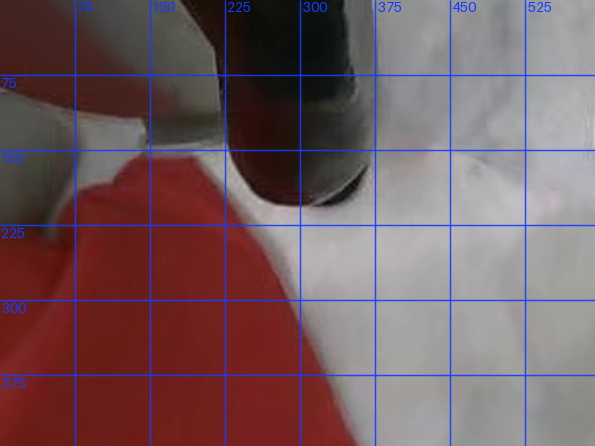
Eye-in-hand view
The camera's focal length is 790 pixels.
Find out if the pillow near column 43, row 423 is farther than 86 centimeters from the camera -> no
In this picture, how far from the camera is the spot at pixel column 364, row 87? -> The depth is 8.0 centimeters.
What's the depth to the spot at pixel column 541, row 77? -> 58.6 centimeters or so.
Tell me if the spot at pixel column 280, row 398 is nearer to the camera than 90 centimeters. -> yes
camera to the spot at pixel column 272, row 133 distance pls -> Estimated at 8.0 centimeters.
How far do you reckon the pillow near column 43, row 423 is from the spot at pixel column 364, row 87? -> Just about 33.1 centimeters.
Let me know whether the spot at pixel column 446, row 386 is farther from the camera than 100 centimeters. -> no
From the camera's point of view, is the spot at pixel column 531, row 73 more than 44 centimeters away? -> yes
